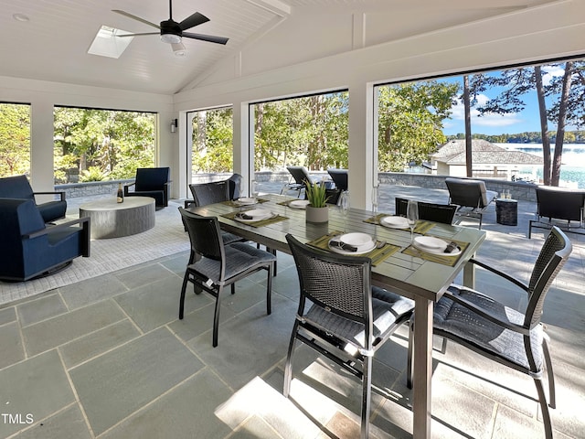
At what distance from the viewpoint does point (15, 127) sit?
7.13 meters

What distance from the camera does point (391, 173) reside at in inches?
376

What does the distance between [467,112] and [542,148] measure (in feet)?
6.61

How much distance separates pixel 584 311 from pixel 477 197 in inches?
124

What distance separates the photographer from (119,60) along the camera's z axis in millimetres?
6051

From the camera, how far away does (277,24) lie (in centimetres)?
522

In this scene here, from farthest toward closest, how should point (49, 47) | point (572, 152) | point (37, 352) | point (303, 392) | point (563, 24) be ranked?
point (572, 152) > point (49, 47) > point (563, 24) > point (37, 352) > point (303, 392)

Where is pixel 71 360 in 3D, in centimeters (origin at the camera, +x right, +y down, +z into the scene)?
(-141, 90, 201)

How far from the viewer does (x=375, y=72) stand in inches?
169

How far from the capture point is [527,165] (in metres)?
8.42

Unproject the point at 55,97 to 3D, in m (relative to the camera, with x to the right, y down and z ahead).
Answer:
(-4.79, -2.47, 6.37)

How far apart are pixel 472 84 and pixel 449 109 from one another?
0.82 m

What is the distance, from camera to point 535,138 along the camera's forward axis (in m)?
8.16

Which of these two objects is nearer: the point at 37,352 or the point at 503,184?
the point at 37,352

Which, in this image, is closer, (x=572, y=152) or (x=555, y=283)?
(x=555, y=283)

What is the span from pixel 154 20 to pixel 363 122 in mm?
3553

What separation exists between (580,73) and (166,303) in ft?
32.4

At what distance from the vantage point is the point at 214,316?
7.64 ft

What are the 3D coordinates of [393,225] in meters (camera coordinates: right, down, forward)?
(0.75, 0.04, 2.34)

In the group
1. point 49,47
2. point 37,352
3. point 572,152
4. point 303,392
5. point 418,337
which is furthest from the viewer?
point 572,152

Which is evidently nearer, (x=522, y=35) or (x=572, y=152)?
(x=522, y=35)

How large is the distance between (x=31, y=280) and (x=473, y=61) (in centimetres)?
529

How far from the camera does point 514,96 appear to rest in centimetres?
827
